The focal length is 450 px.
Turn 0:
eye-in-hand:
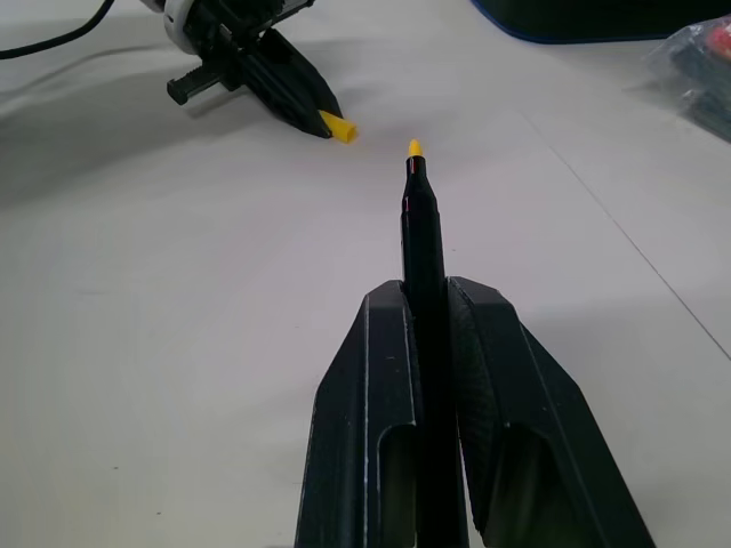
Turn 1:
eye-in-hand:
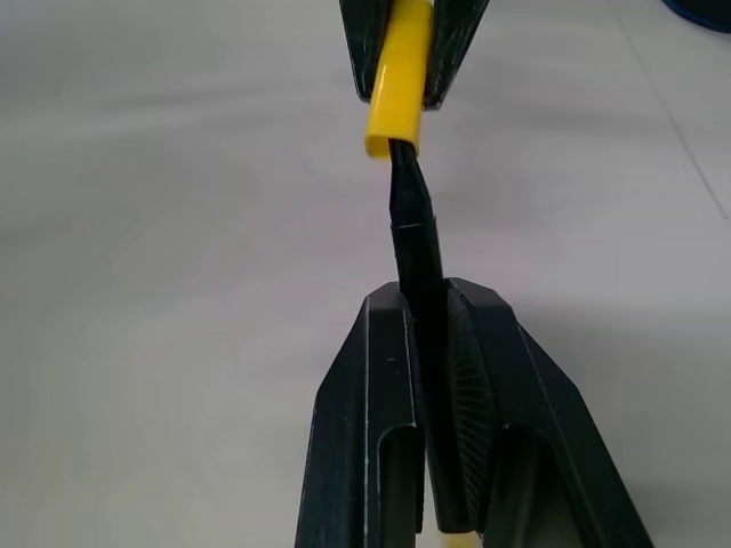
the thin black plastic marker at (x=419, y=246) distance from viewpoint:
9.0 cm.
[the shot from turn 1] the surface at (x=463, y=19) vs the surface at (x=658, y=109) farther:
The surface at (x=658, y=109).
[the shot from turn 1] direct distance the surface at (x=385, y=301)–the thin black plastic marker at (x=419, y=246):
1.4 cm.
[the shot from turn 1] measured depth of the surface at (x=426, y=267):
9.0 cm.
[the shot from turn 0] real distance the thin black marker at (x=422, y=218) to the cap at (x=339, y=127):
21.4 cm.
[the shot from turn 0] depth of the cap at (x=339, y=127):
29.4 cm.
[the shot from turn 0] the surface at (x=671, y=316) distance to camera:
23.2 cm.
